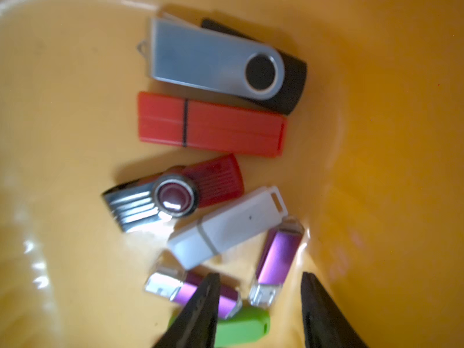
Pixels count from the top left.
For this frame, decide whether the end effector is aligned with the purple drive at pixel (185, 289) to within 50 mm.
Yes.
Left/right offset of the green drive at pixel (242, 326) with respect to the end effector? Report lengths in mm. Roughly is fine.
8 mm left.
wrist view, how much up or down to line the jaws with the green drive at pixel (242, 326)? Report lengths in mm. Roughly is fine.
37 mm down.
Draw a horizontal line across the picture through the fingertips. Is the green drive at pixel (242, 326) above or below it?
Below.
